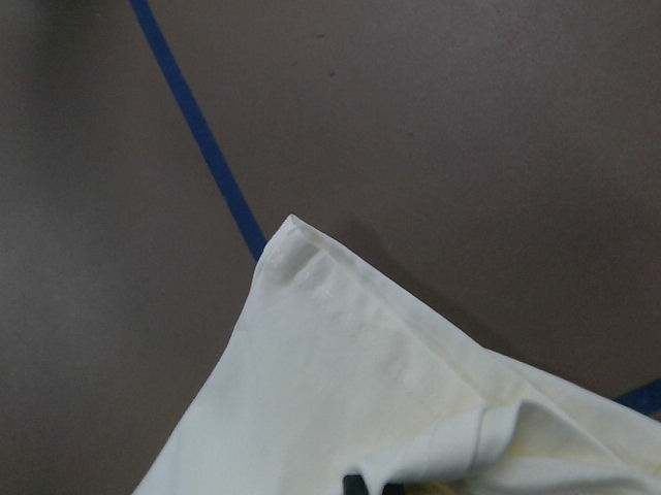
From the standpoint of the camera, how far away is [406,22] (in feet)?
0.727

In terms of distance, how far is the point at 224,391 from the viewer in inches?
9.21

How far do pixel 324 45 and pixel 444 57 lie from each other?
59 mm

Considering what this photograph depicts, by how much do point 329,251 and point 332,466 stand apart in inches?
3.72

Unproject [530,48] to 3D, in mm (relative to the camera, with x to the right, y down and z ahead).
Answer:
(84, -84, 202)

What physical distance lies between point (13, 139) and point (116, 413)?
7.30 inches

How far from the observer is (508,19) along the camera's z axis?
0.676 ft

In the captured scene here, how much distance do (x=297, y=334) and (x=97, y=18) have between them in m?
0.228

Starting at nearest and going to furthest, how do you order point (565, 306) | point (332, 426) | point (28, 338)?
point (565, 306)
point (332, 426)
point (28, 338)

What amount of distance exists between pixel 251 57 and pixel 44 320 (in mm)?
194

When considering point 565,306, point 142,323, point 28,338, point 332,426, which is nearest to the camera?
point 565,306

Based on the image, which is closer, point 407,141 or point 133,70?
point 407,141

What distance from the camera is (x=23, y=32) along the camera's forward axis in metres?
0.308

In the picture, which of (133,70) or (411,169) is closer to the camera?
(411,169)

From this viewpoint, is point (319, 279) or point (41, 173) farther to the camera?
point (41, 173)

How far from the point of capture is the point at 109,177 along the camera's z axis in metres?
0.273

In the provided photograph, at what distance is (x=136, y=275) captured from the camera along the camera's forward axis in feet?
0.858

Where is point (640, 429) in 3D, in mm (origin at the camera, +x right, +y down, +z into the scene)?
(112, 66, 172)

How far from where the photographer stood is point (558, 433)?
0.590 ft

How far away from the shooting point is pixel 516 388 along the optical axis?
189 millimetres

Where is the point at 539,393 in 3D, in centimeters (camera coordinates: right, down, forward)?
(8.1, 5.8, 18.6)

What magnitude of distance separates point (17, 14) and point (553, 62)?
32.9cm

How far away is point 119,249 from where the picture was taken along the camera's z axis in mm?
267
